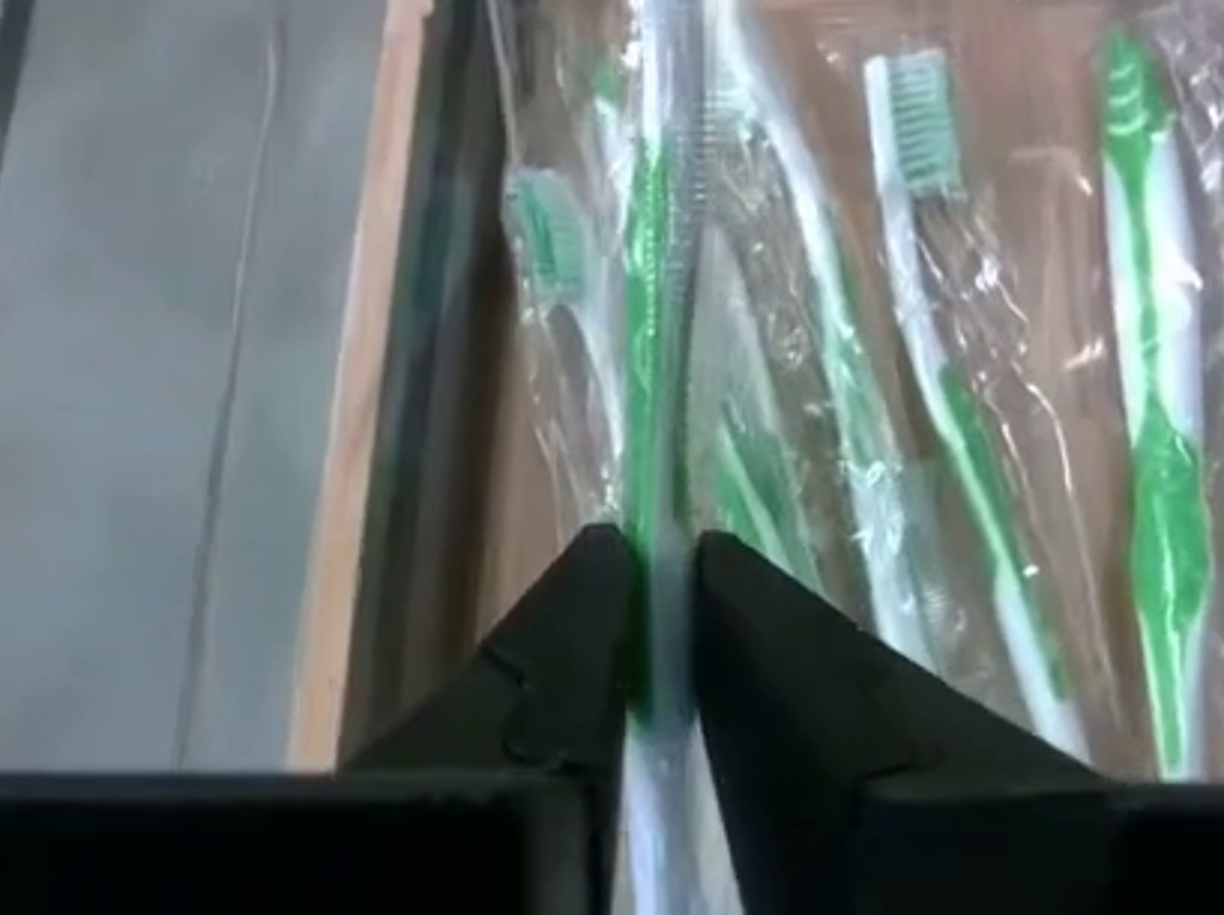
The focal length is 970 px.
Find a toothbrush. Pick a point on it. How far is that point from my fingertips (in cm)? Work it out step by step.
Where the fingertips would meet: at (674, 590), depth ≈ 11.0 cm
Toothbrush: at (1147, 201), depth ≈ 17.6 cm
Forward = object depth − fingertip depth = 17.6 − 11.0 = 6.6 cm
Right of the fingertips ≈ 9.3 cm
Down from the fingertips ≈ -5.9 cm
Total distance = √(forward² + right² + down²) = √(6.6² + 9.3² + (-5.9)²) = 12.8 cm
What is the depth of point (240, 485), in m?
1.275
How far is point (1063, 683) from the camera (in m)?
0.158
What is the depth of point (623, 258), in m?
0.188
